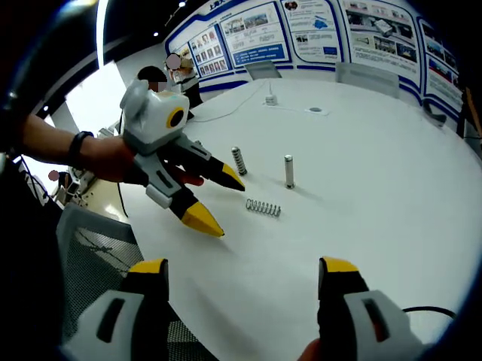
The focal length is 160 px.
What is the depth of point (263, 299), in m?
0.145
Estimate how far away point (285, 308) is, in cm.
13.1
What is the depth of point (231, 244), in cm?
20.6
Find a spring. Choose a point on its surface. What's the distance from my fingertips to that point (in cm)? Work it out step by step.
Where the fingertips would meet: pixel (248, 258), depth ≈ 12.5 cm
Spring: pixel (257, 206), depth ≈ 23.7 cm
Forward = object depth - fingertip depth = 23.7 - 12.5 = 11.2 cm
Right of the fingertips ≈ 1.6 cm
Down from the fingertips ≈ -3.1 cm
Total distance = √(forward² + right² + down²) = √(11.2² + 1.6² + (-3.1)²) = 11.7 cm
